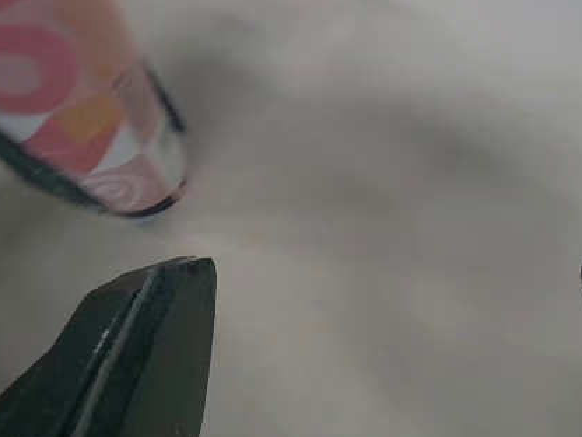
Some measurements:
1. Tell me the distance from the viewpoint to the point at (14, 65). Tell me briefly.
Around 18.2 cm.
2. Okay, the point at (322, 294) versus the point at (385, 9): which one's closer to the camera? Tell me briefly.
Should be the point at (322, 294).
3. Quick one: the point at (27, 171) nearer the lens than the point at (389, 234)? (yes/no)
no
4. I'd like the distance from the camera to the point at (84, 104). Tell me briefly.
Around 20.6 cm.
